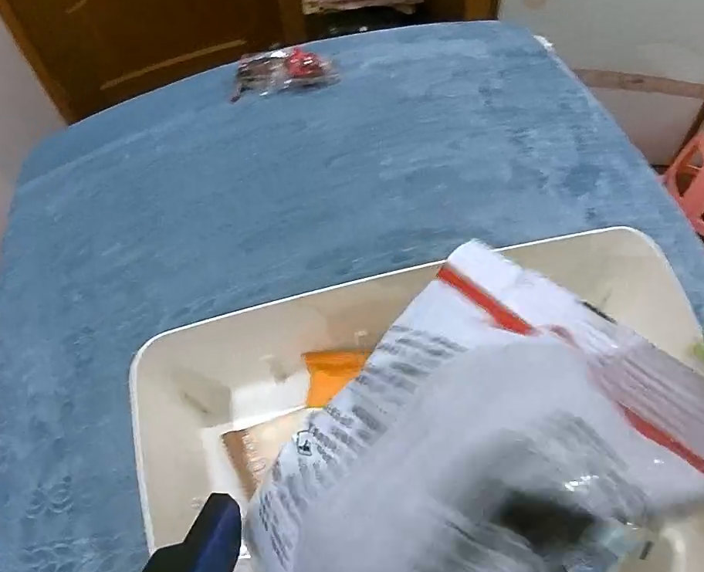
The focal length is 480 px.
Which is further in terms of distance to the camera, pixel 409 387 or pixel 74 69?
pixel 74 69

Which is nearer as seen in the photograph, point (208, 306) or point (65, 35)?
point (208, 306)

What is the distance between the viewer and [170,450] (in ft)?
0.794

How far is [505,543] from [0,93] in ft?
5.309

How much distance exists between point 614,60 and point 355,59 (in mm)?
856

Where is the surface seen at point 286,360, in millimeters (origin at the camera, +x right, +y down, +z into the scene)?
(-42, 47, 297)

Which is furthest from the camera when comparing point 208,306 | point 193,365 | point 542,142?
point 542,142

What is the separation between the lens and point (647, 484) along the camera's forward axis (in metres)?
0.064

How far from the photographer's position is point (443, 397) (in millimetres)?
84

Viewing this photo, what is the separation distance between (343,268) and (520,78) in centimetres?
31.9

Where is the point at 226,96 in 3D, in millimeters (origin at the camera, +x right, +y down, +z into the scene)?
(-136, -217, 490)

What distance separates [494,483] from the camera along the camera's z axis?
0.233 feet

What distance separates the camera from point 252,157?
1.410ft

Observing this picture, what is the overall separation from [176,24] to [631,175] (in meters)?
1.469

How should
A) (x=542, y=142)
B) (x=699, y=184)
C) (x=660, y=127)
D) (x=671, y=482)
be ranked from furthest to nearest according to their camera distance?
(x=660, y=127)
(x=699, y=184)
(x=542, y=142)
(x=671, y=482)

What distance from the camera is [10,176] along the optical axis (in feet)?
3.663

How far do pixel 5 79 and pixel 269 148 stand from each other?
131.0cm

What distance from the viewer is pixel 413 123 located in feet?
1.434

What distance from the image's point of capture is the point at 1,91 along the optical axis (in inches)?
42.30

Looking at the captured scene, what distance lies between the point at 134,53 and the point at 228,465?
1579 mm

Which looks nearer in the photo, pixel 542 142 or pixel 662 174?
pixel 542 142

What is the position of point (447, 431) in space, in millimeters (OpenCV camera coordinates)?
(17, 25, 79)

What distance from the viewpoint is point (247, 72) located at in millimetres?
486
